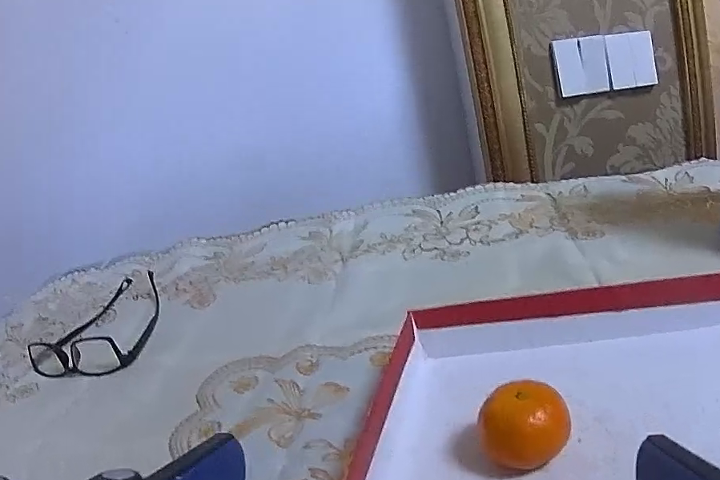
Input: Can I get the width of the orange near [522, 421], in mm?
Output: 43 mm
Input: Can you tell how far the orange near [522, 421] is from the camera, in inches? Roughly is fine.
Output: 10 in
